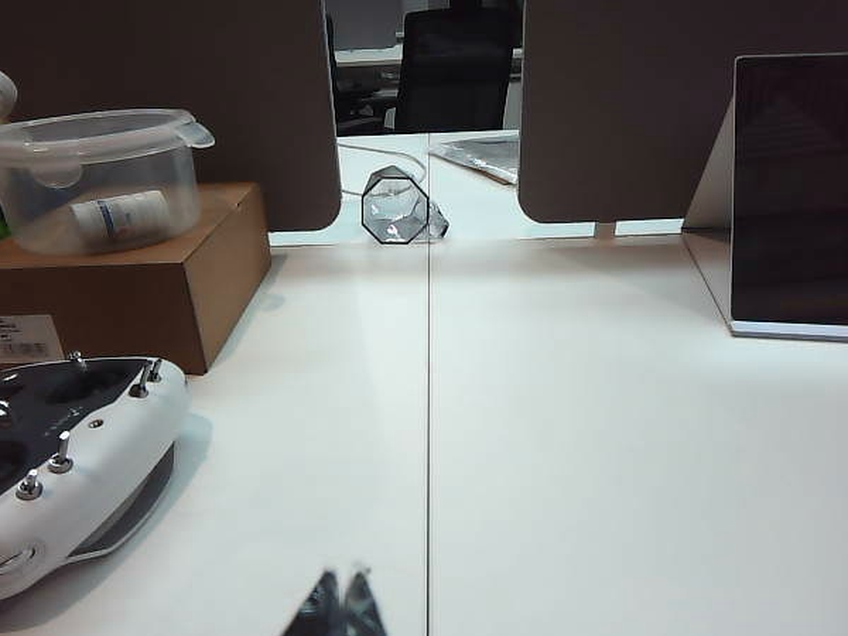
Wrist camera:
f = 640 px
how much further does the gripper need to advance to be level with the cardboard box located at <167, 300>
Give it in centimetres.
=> ~34.6 centimetres.
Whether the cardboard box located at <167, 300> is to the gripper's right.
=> No.
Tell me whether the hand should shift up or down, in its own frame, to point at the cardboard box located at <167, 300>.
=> Down.
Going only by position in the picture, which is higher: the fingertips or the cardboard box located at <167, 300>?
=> The cardboard box located at <167, 300>.
